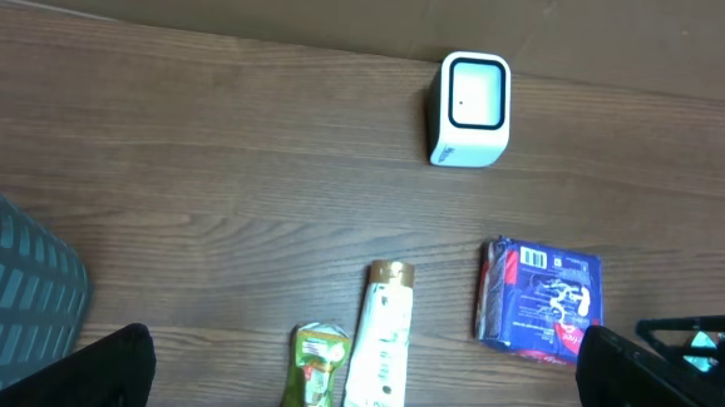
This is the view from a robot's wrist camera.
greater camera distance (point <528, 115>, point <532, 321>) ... Point <528, 115>
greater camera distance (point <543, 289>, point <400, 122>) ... Point <400, 122>
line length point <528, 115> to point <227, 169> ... 43 centimetres
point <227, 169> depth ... 49 centimetres
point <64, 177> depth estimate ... 46 centimetres
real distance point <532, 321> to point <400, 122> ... 29 centimetres
